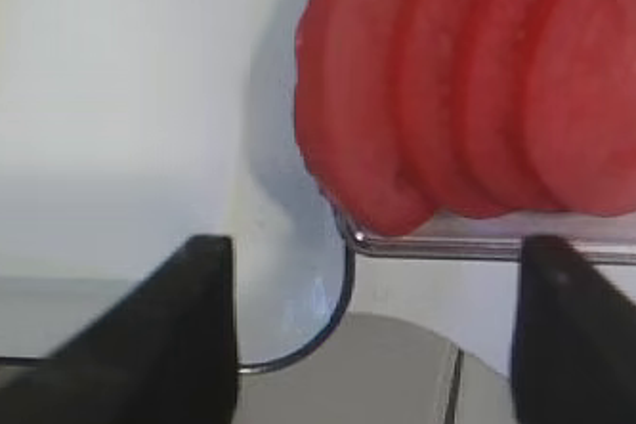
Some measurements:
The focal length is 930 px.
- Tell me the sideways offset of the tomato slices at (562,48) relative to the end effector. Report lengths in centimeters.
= 4.0 right
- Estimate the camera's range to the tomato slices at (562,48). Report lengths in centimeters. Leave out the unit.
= 19.8
